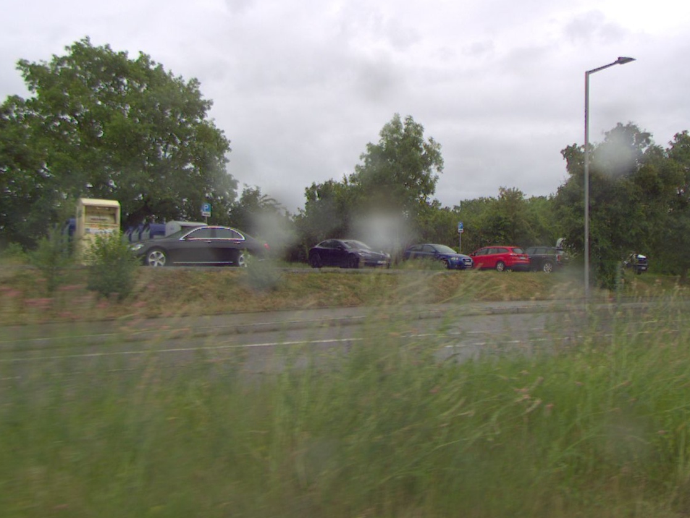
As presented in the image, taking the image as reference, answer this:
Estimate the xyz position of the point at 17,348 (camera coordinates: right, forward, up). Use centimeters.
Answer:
(-490, 923, -129)

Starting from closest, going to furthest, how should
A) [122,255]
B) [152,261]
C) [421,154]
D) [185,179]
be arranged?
1. [122,255]
2. [152,261]
3. [185,179]
4. [421,154]

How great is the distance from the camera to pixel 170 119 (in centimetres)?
2747

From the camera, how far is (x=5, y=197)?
27.5 metres

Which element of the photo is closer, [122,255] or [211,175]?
[122,255]

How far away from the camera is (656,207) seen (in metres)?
25.0

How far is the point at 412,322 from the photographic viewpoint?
3.88 metres

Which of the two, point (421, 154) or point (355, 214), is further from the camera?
point (355, 214)

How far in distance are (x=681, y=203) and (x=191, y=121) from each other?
22.9 meters

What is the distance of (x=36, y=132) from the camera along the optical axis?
88.8 ft

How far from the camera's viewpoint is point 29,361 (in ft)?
26.5

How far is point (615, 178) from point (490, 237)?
19.3m

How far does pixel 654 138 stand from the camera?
1129 inches

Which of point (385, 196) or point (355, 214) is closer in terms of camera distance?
point (385, 196)

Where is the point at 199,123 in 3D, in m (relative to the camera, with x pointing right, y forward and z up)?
(-6.77, 28.63, 6.05)

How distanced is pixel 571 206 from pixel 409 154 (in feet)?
28.1

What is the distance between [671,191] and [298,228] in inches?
769

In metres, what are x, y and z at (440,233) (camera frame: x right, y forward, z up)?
(6.76, 43.08, 1.71)

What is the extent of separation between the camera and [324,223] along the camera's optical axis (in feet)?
116

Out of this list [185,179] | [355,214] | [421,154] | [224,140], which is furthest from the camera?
[355,214]

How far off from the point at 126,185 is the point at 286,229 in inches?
440

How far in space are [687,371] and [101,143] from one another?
87.7 feet

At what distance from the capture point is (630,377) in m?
4.02
